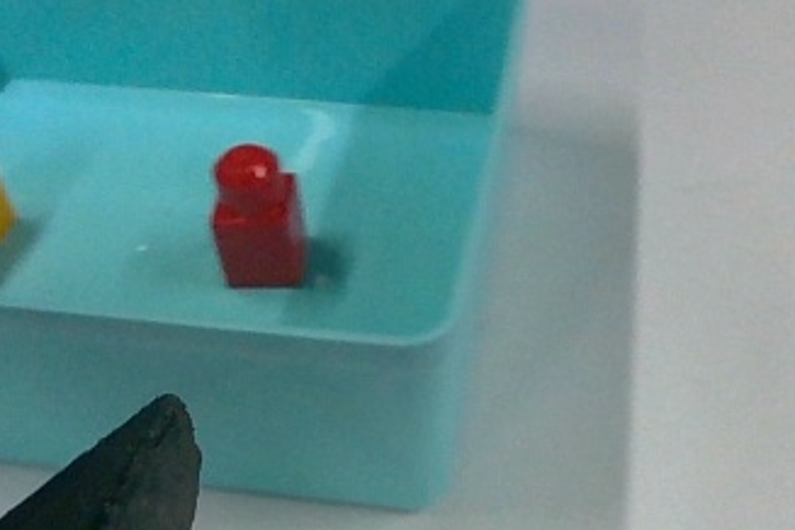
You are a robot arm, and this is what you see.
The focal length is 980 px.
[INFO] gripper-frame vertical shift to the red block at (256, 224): down: 118 mm
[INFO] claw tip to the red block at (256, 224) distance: 291 mm
